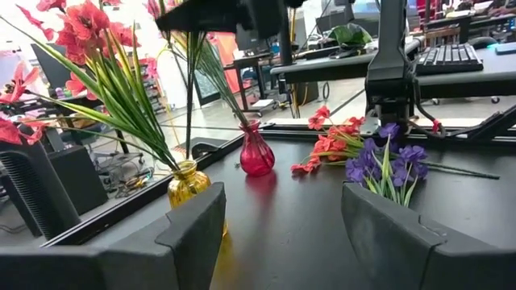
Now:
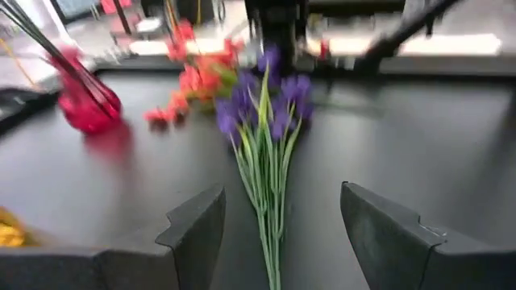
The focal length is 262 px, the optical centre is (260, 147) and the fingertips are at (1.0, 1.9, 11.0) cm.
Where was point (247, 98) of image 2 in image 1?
[371, 158]
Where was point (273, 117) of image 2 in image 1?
[393, 172]
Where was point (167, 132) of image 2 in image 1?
[304, 179]
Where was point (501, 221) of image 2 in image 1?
out of view
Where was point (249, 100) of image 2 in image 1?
[373, 159]
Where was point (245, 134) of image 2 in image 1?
[371, 182]
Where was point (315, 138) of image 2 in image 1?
[431, 190]
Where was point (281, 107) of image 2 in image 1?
[400, 166]
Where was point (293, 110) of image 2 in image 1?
[410, 168]
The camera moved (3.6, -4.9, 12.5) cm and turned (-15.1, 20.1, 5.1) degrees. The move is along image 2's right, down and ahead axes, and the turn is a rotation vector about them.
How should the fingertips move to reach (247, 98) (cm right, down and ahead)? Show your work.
Match in image 1: (371, 158)
Lens distortion: small
With the camera's turn undone = (371, 158) rotated by (15.1, -20.1, -5.1) degrees = (272, 84)
Disparity in x = 272 - 247 = 25 px
Pixels from centre = 272 - 260 = 12 px
Depth = (focal length * move right - pixels from centre * move ahead) / disparity = (262 * 3.6 - 12 * 12.5) / 25 = (943.2 - 150) / 25 = 793.2 / 25 = 31.7 cm
Right of the camera = (x - centre x) * depth / focal length = (247 - 260) * 31.7 / 262 = -1.6 cm
Down from the camera = (y - centre y) * depth / focal length = (98 - 147) * 31.7 / 262 = -5.9 cm
Offset = (right, down, depth) - fingertips = (-1.6, -5.9, 31.7) - (1.0, 1.9, 11.0) = (-2.6, -7.8, 20.7) cm
Would the fingertips close on that exact spot? no
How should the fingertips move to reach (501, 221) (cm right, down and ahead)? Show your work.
Match in image 1: out of view, so can't triangulate
Depth by eye: about 19.3 cm
Right of the camera: about 18.0 cm
Down from the camera: about 5.5 cm
Offset = (right, down, depth) - fingertips = (18.0, 5.5, 19.3) - (1.0, 1.9, 11.0) = (17.0, 3.6, 8.3) cm
Would the fingertips close on that exact spot? no
